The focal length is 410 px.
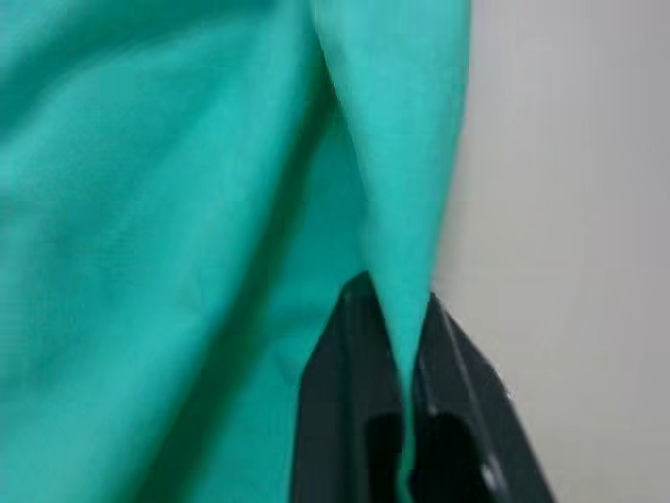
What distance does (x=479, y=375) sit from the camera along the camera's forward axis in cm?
6.5

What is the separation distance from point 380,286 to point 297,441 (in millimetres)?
29

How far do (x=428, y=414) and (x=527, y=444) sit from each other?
1.5cm

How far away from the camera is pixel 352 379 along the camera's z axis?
6.1 centimetres

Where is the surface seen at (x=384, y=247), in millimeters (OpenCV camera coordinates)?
(9, -1, 75)

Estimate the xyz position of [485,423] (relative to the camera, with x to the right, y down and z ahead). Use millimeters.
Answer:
(22, 25, 59)

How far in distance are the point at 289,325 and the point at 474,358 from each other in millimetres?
46

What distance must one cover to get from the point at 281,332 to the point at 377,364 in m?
0.040

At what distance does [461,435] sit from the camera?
59mm

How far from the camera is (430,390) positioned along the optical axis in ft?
0.199

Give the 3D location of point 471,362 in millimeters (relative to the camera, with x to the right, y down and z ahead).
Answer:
(22, 18, 66)

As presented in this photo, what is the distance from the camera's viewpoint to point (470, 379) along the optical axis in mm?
63

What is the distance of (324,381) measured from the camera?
63 millimetres

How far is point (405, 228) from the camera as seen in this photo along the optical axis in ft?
0.250

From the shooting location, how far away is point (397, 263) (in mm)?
74

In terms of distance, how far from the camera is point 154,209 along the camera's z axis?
0.359 ft
